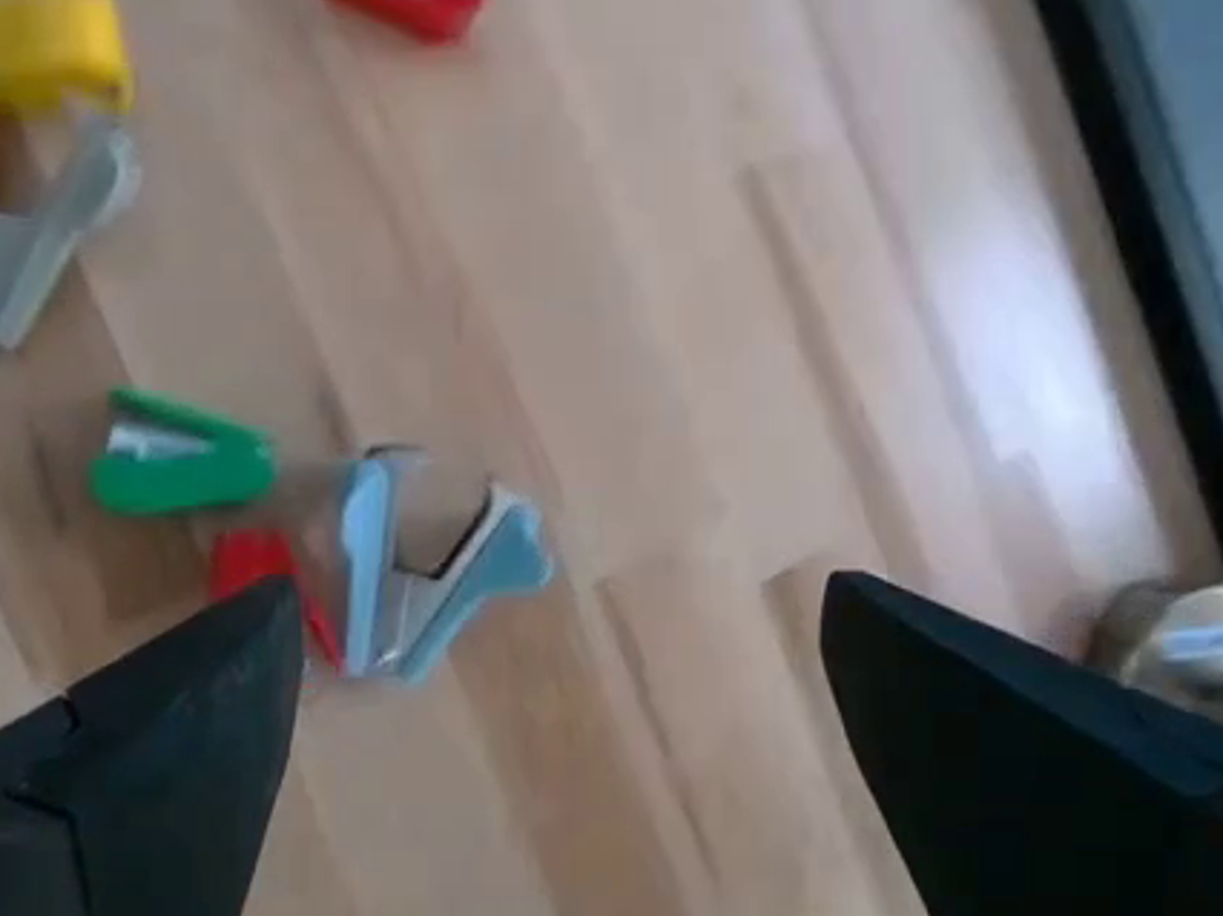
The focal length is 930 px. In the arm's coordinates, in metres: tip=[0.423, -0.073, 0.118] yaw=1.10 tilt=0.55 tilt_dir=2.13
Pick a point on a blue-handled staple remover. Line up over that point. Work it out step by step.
Blue-handled staple remover: pixel (414, 564)
Going straight down, the gripper lands at: (394, 573)
Offset right in the image ≈ 0.007 m
Offset up in the image ≈ 0.001 m
Image right, in the arm's axes = (cos(yaw), sin(yaw)) = (cos(1.10), sin(1.10)) = (0.454, 0.891)
Image up, in the arm's axes = (-sin(yaw), cos(yaw)) = (-0.891, 0.454)
Move = offset right · image right + offset up · image up = 0.007 · (0.454, 0.891) + 0.001 · (-0.891, 0.454) = (0.002, 0.007) m
Goal = tip + move = (0.423, -0.073) + (0.002, 0.007) = (0.425, -0.066) m
Length of the move = √(0.002² + 0.007²) = 0.007 m
Lined up before moving (within 0.02 m)? 0.007 < 0.02, so yes
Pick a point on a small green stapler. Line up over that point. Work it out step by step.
Small green stapler: pixel (190, 460)
Going straight down, the gripper lands at: (394, 573)
Offset right in the image ≈ -0.046 m
Offset up in the image ≈ 0.025 m
Image right, in the arm's axes = (cos(yaw), sin(yaw)) = (cos(1.10), sin(1.10)) = (0.454, 0.891)
Image up, in the arm's axes = (-sin(yaw), cos(yaw)) = (-0.891, 0.454)
Move = offset right · image right + offset up · image up = -0.046 · (0.454, 0.891) + 0.025 · (-0.891, 0.454) = (-0.043, -0.030) m
Goal = tip + move = (0.423, -0.073) + (-0.043, -0.030) = (0.380, -0.103) m
Length of the move = √((-0.043)² + (-0.030)²) = 0.052 m
Lined up before moving (within 0.02 m)? 0.052 ≥ 0.02, so no
